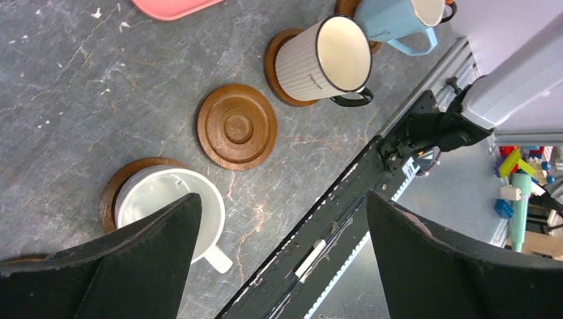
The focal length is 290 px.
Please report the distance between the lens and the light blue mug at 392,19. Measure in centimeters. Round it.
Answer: 40 centimeters
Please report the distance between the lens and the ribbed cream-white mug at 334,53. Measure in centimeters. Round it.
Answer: 35 centimeters
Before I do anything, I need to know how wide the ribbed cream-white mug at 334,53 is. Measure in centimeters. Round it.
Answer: 9 centimeters
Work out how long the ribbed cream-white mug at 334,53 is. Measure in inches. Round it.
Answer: 5 inches
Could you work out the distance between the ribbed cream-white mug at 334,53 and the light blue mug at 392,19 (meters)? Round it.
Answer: 0.12 meters
